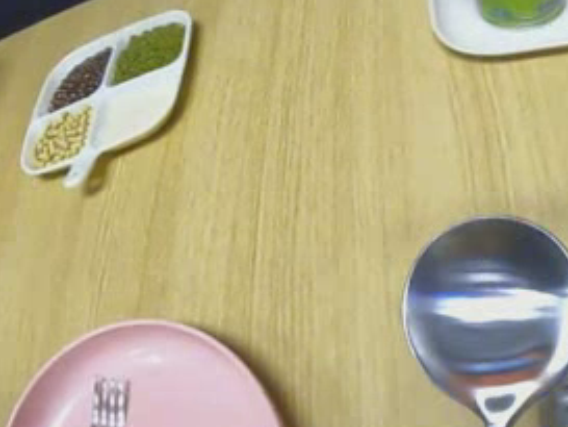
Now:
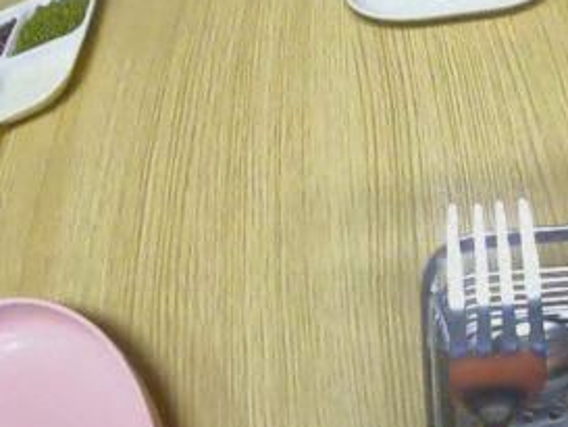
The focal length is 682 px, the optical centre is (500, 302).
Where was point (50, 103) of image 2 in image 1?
[156, 131]
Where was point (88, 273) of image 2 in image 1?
[205, 295]
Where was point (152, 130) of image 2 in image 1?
[259, 160]
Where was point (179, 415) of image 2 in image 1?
[302, 426]
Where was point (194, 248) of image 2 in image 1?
[308, 272]
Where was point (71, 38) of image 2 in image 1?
[171, 69]
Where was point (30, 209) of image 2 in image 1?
[143, 233]
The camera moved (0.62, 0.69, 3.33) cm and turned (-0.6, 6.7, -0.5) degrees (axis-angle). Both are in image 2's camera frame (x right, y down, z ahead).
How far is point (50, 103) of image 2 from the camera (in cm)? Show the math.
Match in image 1: (156, 131)
Lens distortion: too large to triangulate
Estimated depth ≈ 39.1 cm
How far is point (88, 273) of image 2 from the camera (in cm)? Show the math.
Match in image 1: (205, 295)
Lens distortion: too large to triangulate
Estimated depth ≈ 33.0 cm
